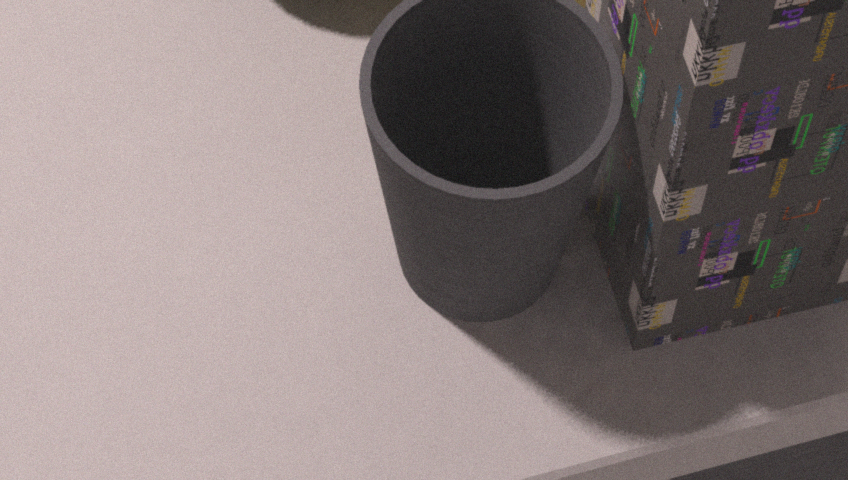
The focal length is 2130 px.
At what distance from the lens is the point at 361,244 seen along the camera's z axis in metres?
0.64

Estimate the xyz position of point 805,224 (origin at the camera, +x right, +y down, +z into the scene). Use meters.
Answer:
(0.103, -0.004, 0.573)

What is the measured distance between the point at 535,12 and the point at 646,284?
0.264 feet

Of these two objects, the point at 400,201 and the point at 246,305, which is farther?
the point at 246,305

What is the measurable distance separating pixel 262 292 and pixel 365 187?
4.7 cm

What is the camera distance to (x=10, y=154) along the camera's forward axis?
0.65m

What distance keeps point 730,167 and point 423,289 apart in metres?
0.12

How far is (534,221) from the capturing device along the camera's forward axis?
21.90 inches

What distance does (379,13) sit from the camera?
67.5 centimetres

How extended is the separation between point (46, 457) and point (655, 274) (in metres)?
0.18

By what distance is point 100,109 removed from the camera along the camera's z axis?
65.7 centimetres

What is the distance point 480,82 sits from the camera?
602 millimetres

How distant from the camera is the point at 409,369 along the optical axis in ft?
2.02

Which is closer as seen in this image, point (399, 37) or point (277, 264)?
point (399, 37)

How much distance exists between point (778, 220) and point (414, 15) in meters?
0.11

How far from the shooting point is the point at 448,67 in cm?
59.4

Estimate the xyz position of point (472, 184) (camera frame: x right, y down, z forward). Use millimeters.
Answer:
(15, -17, 641)

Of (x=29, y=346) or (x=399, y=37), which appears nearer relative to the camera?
(x=399, y=37)

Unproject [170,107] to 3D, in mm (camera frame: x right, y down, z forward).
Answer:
(-78, -41, 658)

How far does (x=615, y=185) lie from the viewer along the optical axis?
59.4 centimetres

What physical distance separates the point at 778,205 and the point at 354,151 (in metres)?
0.15
